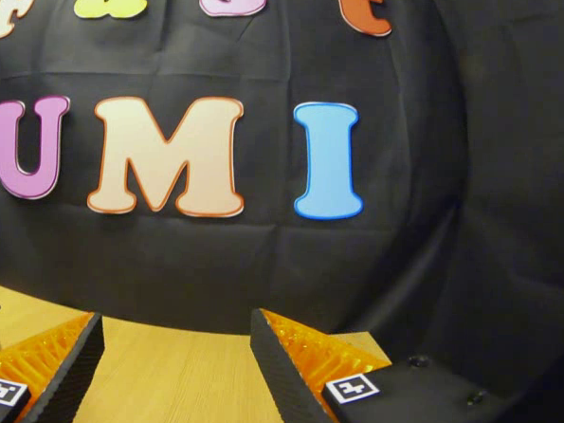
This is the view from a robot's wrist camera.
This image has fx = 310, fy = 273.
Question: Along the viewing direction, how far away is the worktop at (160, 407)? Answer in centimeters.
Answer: Depth: 41.4 centimeters.

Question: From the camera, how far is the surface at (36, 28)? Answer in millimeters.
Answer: It's 504 millimeters away.

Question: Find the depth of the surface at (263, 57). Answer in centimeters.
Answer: Around 67.1 centimeters.

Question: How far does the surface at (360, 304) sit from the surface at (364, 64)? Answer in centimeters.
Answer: About 71.3 centimeters apart.

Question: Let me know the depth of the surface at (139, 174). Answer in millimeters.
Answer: Close to 630 millimeters.

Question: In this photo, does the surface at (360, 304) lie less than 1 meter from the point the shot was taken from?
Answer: Yep.

